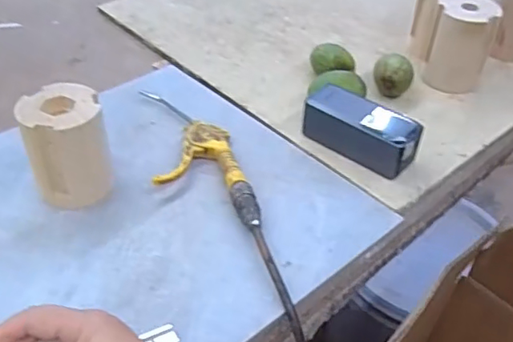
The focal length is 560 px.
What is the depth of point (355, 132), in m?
0.628
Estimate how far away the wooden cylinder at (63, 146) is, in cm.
56.7
